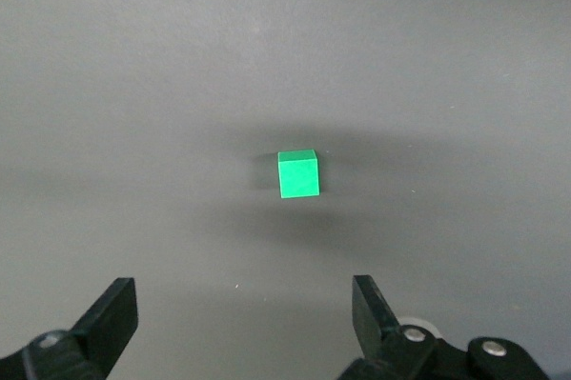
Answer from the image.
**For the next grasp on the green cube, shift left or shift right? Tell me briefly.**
The green cube? right.

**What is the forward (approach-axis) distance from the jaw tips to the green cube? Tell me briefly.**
Roughly 17.6cm.

